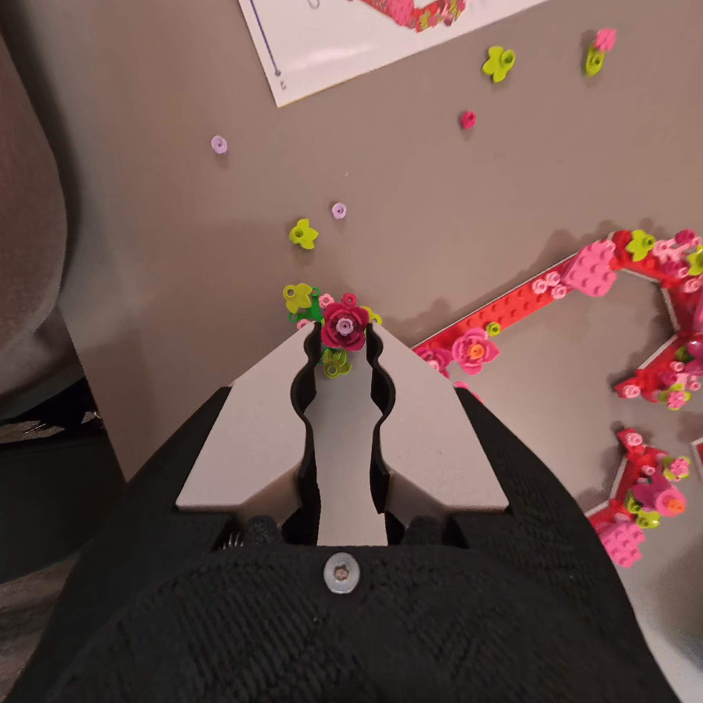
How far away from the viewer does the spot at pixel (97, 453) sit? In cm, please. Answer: 19.9 cm.
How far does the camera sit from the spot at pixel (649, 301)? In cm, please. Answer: 18.8 cm.
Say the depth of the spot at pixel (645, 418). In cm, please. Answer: 19.8 cm.
